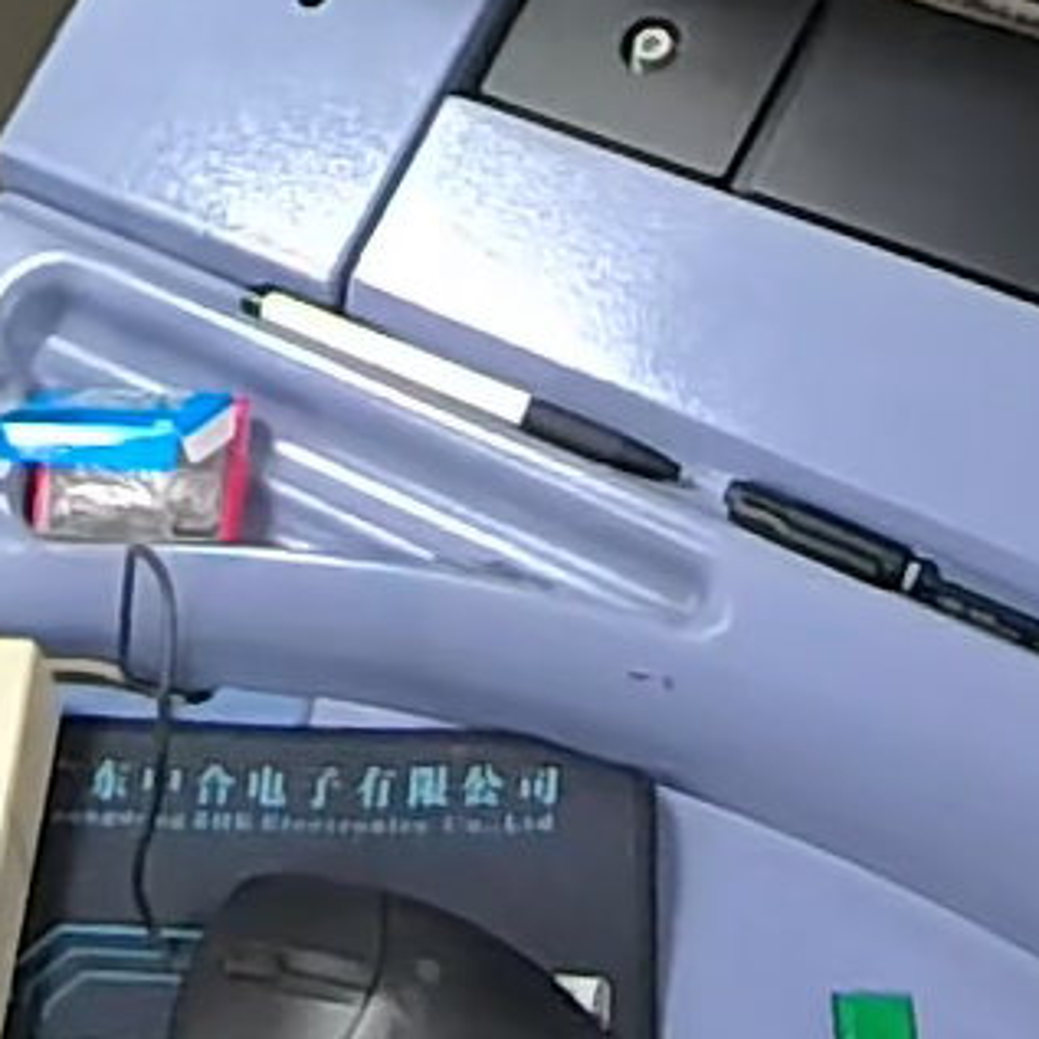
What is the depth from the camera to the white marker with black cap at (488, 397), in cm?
51.7
